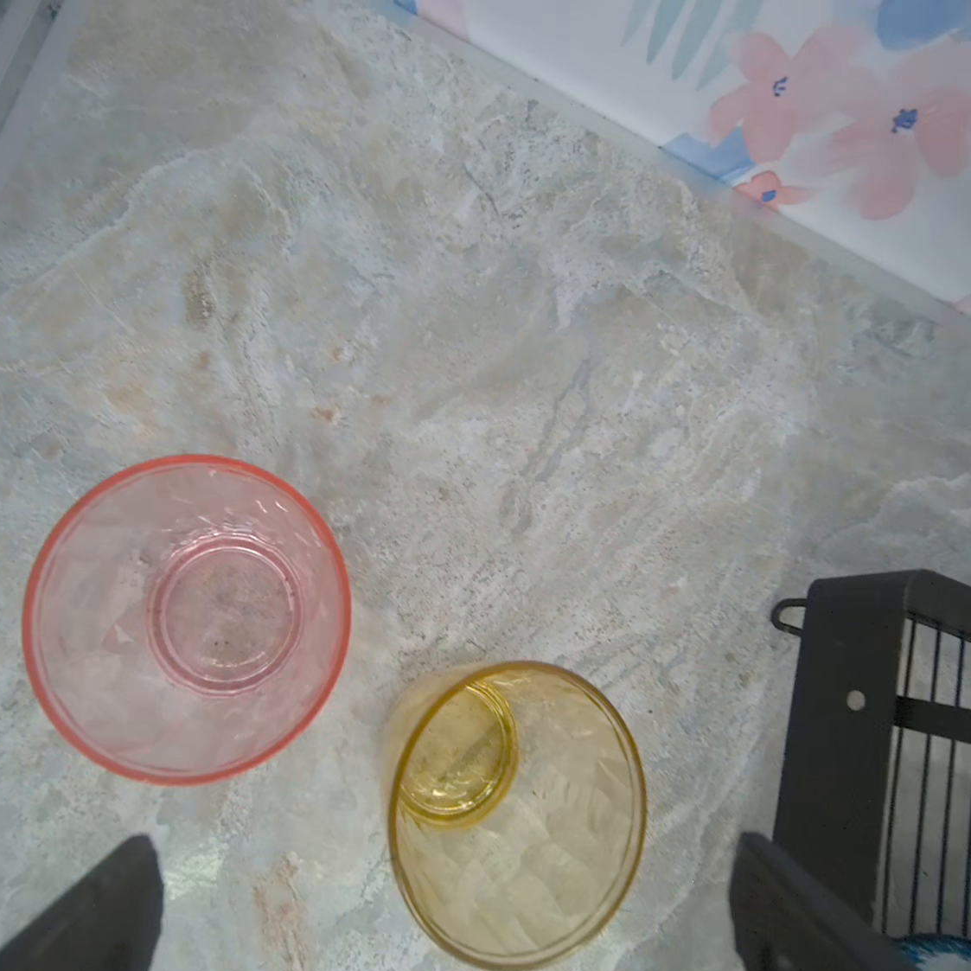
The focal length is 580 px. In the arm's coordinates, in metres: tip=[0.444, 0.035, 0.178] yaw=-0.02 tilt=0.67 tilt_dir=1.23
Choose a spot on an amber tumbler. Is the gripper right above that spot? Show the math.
Amber tumbler: pixel (518, 818)
Spot straight below the gripper: (348, 722)
Gap right in the image ≈ 0.079 m
Gap up in the image ≈ -0.043 m
Image right, in the arm's axes = (cos(yaw), sin(yaw)) = (cos(-0.02), sin(-0.02)) = (1.000, -0.020)
Image up, in the arm's axes = (-sin(yaw), cos(yaw)) = (0.020, 1.000)
Move = gap right · image right + gap up · image up = 0.079 · (1.000, -0.020) + (-0.043) · (0.020, 1.000) = (0.078, -0.045) m
Target = tip + move = (0.444, 0.035) + (0.078, -0.045) = (0.522, -0.010) m
Distance to move = √(0.078² + (-0.045)²) = 0.090 m
Lined up (within 0.02 m)? 0.090 ≥ 0.02, so no
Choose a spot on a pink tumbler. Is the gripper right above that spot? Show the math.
Pink tumbler: pixel (185, 619)
Spot straight below the gripper: (348, 722)
Gap right in the image ≈ -0.068 m
Gap up in the image ≈ 0.041 m
Image right, in the arm's axes = (cos(yaw), sin(yaw)) = (cos(-0.02), sin(-0.02)) = (1.000, -0.020)
Image up, in the arm's axes = (-sin(yaw), cos(yaw)) = (0.020, 1.000)
Move = gap right · image right + gap up · image up = -0.068 · (1.000, -0.020) + 0.041 · (0.020, 1.000) = (-0.067, 0.042) m
Target = tip + move = (0.444, 0.035) + (-0.067, 0.042) = (0.377, 0.077) m
Distance to move = √((-0.067)² + 0.042²) = 0.079 m
Lined up (within 0.02 m)? 0.079 ≥ 0.02, so no
